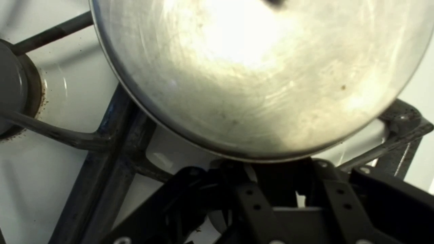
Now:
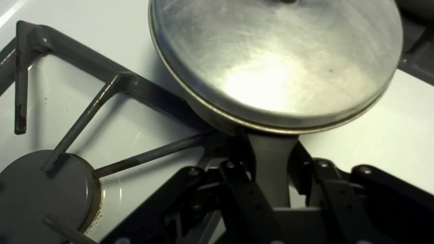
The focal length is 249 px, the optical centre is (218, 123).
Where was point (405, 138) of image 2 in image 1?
out of view
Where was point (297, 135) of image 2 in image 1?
moved
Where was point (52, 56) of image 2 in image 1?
out of view
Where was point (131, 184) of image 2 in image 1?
[73, 68]
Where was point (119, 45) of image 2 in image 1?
out of view
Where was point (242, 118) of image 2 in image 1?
moved
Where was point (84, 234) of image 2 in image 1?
[34, 121]
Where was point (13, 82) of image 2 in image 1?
out of view
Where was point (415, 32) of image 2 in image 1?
out of view
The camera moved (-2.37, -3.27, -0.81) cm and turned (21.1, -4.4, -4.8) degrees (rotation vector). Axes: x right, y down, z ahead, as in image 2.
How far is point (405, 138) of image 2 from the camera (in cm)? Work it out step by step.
Match in image 1: out of view, so can't triangulate
Estimated depth ~ 23.6 cm
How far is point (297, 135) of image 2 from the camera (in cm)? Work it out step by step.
Match in image 1: it moved, so can't triangulate
Estimated depth ~ 14.6 cm
